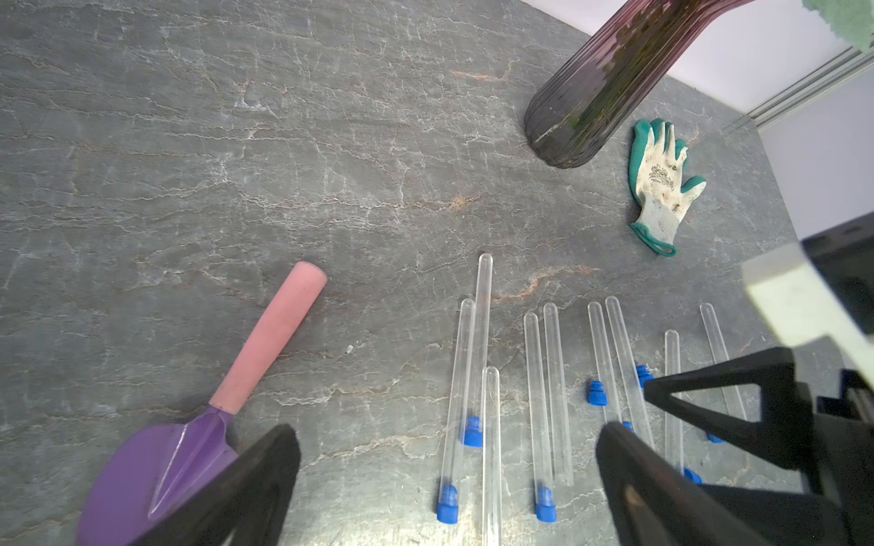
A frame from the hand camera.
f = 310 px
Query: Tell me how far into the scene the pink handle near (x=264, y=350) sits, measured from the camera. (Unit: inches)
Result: 8.0 in
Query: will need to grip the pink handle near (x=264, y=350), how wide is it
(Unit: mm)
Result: 23 mm
